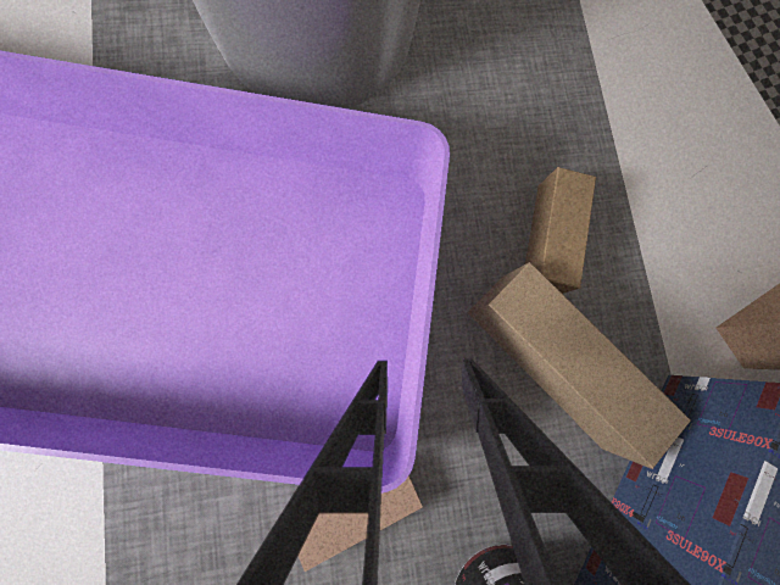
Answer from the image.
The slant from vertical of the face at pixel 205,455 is 0°.
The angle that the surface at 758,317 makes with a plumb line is 0°.
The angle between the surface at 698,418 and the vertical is 0°.
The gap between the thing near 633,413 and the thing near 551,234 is 5 mm.
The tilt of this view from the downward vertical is 10°.
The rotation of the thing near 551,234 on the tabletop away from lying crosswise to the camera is 77°.
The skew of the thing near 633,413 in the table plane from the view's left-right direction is 46°.
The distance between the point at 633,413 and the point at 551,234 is 119 mm.
